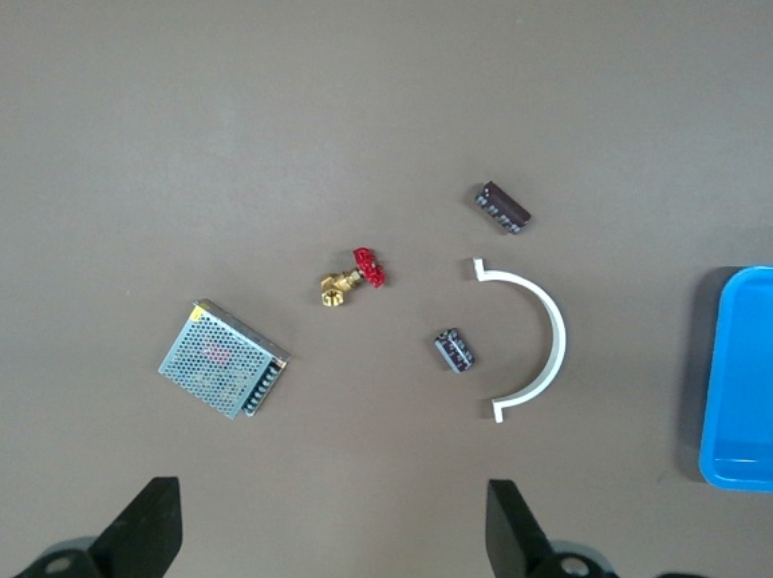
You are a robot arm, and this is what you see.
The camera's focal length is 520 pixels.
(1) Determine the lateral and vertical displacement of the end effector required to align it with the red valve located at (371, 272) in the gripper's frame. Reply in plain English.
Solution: You'd go 2 cm to the right and 7 cm up.
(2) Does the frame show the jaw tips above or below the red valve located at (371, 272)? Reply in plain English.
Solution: In the frame, the jaw tips are below the red valve located at (371, 272).
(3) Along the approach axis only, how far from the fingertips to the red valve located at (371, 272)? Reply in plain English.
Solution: 43 cm or so.
